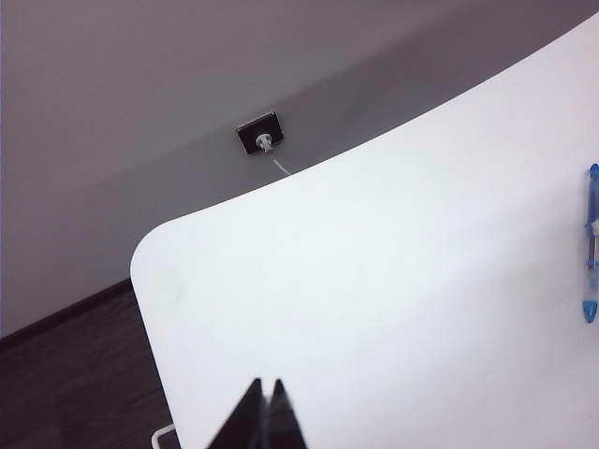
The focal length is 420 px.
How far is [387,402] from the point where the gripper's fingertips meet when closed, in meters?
0.285

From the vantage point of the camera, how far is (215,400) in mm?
371

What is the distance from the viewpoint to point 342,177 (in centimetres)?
44.7

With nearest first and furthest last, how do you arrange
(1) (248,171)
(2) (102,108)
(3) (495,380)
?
(3) (495,380)
(2) (102,108)
(1) (248,171)

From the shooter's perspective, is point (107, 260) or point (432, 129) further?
point (107, 260)

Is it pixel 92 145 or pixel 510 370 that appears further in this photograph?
pixel 92 145

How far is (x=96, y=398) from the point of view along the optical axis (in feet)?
3.548

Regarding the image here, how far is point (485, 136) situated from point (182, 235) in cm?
33.1

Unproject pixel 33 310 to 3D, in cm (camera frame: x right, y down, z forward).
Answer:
(-69.7, 21.5, 108.5)

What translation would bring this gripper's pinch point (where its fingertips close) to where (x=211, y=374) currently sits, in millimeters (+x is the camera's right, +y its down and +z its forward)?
(-77, 95, 286)

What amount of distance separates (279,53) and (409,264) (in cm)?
50.8

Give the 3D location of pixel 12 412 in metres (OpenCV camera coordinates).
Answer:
(-0.764, 0.484, 1.097)

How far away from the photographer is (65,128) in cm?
69.3

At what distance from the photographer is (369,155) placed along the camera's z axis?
453mm

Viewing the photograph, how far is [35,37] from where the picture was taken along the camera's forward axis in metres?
0.560

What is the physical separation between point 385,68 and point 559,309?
66.1 centimetres

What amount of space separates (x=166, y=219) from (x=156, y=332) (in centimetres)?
63.3

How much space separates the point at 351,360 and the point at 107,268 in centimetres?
89.1

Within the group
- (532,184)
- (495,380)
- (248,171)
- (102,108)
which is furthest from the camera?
(248,171)

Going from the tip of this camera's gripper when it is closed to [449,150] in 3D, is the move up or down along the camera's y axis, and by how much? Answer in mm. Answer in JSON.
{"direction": "up", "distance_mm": 116}

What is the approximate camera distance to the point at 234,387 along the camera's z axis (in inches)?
14.70

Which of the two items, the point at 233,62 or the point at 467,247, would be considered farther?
the point at 233,62

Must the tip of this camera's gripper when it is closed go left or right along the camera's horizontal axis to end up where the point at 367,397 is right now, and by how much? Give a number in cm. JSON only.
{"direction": "right", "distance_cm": 5.9}

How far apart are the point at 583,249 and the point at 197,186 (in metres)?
0.760

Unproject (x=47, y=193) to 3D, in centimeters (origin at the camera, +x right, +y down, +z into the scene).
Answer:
(-48.0, -6.0, 78.8)

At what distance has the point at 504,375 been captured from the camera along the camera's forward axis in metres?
0.342

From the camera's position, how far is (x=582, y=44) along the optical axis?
46.8cm
